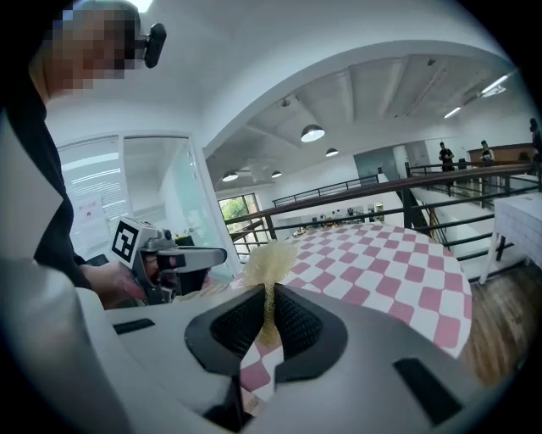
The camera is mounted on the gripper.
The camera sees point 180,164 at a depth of 1517 millimeters.
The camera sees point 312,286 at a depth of 410 millimeters.
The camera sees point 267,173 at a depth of 5355 millimeters.
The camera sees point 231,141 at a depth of 3289 millimeters.
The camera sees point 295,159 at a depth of 5047 millimeters.
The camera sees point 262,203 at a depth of 6020 millimeters.
